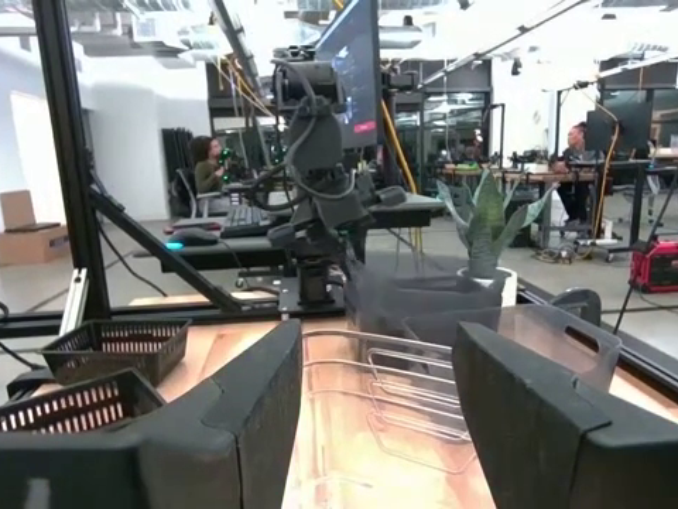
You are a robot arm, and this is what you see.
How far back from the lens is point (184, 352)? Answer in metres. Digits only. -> 0.65
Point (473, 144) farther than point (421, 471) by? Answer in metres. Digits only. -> 5.03
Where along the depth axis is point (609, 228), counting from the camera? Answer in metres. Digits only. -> 4.93
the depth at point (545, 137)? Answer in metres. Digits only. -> 5.46
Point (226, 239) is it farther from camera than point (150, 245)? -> yep
